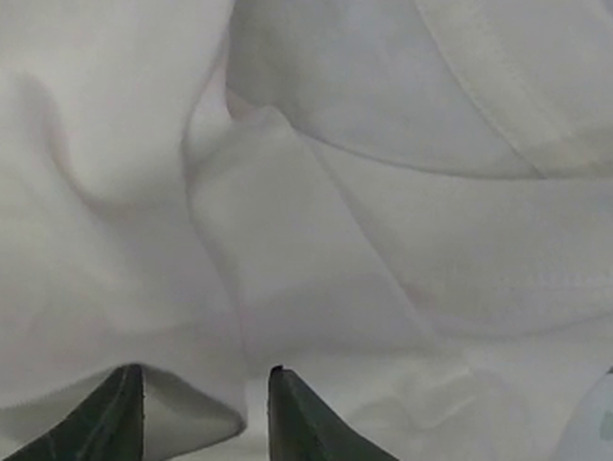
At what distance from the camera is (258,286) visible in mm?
168

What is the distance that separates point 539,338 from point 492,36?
0.227 feet

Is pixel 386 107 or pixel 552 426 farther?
pixel 552 426

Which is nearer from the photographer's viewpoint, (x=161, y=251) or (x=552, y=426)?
(x=161, y=251)

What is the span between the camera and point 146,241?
0.159 metres

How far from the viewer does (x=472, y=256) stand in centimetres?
16.8

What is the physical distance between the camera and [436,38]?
0.153 meters

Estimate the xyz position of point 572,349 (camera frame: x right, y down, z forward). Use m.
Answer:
(0.061, 0.028, 0.177)

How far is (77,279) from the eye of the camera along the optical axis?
0.538 ft

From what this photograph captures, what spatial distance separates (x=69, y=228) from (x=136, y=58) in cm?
4.0

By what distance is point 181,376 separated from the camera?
169 mm

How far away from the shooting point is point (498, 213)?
0.164 metres

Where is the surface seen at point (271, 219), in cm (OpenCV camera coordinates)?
(-0.8, -0.2, 16.6)

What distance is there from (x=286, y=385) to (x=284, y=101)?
0.062 meters

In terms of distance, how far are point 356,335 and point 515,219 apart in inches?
1.71

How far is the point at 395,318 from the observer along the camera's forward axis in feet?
0.566

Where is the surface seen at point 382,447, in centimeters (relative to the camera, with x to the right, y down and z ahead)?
(1.9, 5.3, 18.0)

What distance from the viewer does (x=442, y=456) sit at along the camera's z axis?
7.08 inches

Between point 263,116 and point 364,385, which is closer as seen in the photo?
point 263,116

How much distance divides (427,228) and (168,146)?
0.060 metres

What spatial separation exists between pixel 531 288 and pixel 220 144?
0.076 m
